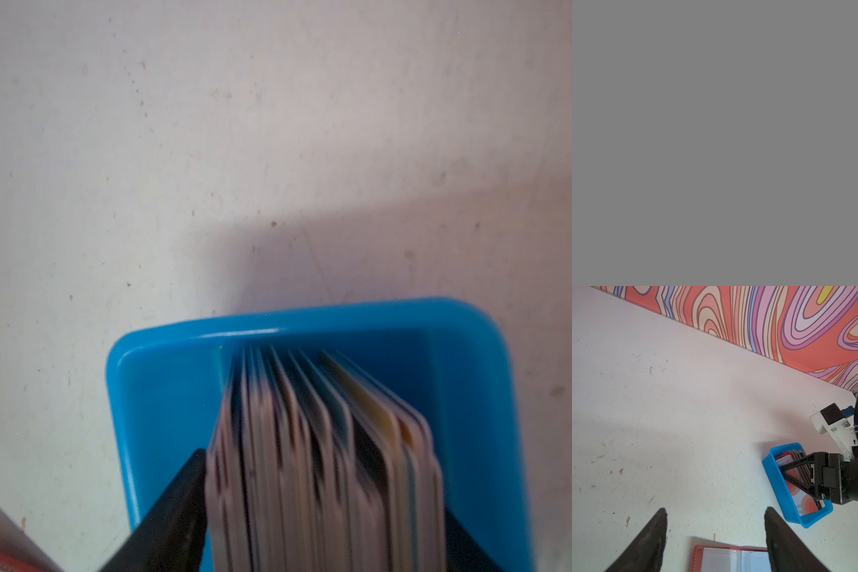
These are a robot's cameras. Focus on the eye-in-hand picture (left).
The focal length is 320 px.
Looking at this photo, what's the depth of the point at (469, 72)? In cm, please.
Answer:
Maybe 8.7 cm.
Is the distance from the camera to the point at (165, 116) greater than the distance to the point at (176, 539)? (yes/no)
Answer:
yes
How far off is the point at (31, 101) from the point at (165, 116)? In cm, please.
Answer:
It comes to 7.9 cm.
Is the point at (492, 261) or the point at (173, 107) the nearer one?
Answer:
It's the point at (492, 261).
